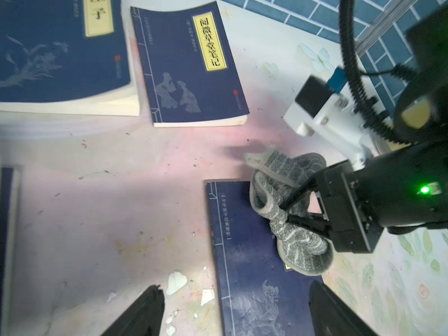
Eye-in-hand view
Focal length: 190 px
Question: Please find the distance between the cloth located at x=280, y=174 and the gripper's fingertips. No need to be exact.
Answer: Roughly 14 centimetres

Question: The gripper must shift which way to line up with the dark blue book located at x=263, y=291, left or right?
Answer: Right

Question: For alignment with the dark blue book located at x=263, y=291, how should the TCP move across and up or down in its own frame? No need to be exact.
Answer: 3 centimetres right / 11 centimetres down

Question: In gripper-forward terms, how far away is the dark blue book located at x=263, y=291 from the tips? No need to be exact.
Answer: Roughly 7 centimetres

